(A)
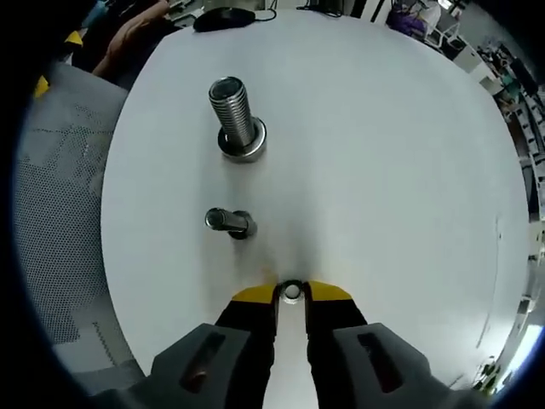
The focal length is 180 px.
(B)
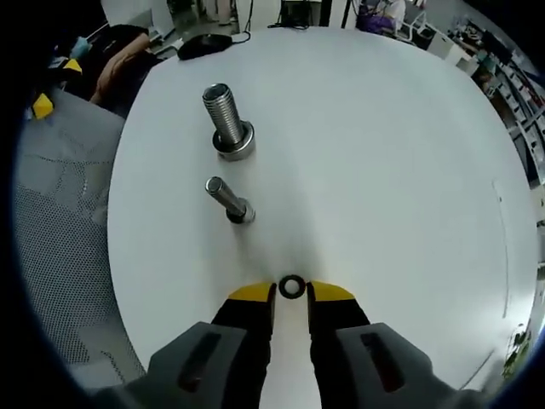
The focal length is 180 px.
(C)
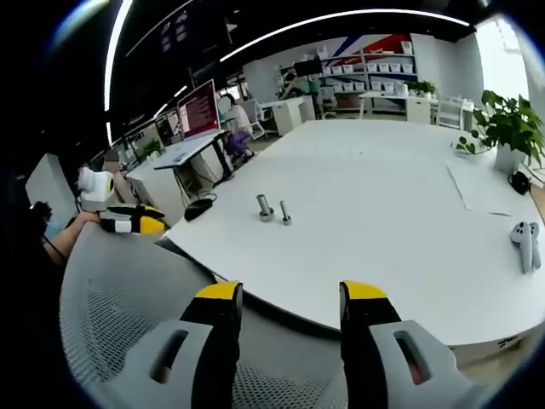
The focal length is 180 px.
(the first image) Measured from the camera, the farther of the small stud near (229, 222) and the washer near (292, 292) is the washer.
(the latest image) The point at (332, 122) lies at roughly 1.057 metres from the camera.
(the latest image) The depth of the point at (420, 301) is 0.185 metres.
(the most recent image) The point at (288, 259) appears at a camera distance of 0.331 metres.
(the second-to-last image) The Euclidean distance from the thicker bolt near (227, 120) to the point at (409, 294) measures 0.206 metres.
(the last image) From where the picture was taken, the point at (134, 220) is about 0.234 metres away.
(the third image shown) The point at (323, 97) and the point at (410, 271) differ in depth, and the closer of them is the point at (410, 271).
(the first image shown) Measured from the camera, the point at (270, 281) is 0.124 metres away.
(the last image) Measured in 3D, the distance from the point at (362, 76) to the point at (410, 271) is 5.061 metres.
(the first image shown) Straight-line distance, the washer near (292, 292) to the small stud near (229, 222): 0.078 metres.
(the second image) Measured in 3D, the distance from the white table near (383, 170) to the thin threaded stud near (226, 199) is 0.140 metres.
